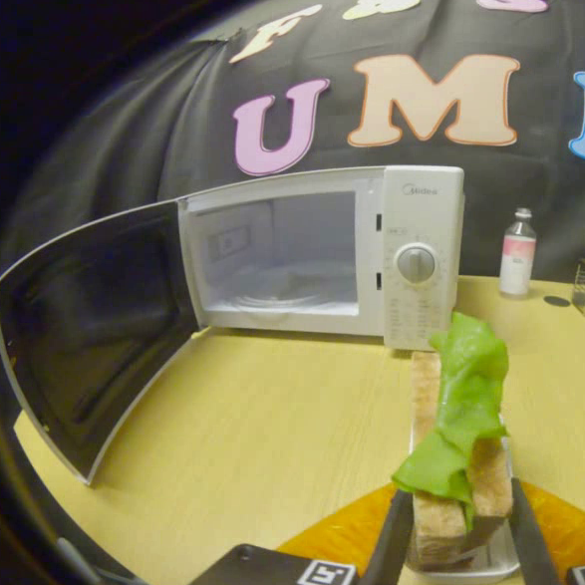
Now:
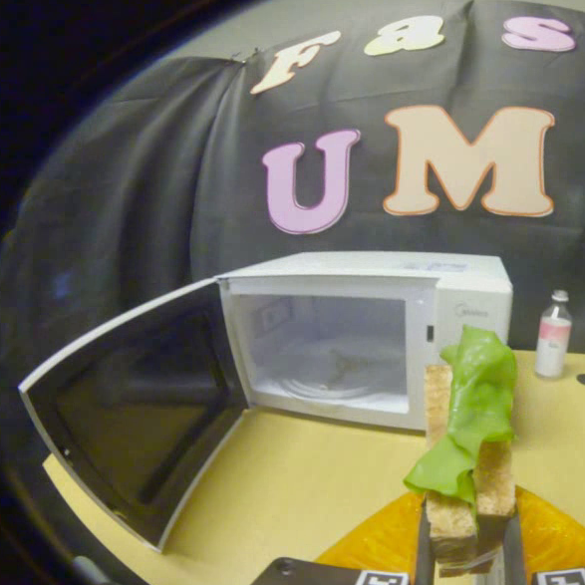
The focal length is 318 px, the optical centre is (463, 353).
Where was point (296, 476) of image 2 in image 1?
[236, 389]
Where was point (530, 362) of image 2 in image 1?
[495, 283]
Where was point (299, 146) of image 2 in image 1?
[270, 97]
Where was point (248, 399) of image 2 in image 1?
[199, 321]
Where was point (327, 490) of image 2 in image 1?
[265, 400]
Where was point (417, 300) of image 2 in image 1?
[367, 191]
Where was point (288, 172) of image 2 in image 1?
[257, 121]
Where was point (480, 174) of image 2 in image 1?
[444, 109]
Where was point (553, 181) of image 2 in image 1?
[517, 116]
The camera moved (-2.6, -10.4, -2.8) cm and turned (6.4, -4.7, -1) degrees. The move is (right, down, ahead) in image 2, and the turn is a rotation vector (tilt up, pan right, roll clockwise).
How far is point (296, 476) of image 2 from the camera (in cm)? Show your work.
Match in image 1: (236, 389)
Lens distortion: too large to triangulate
Depth by eye ≈ 34.3 cm
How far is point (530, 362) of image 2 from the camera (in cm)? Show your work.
Match in image 1: (495, 283)
Lens distortion: too large to triangulate
Depth by eye ≈ 72.1 cm
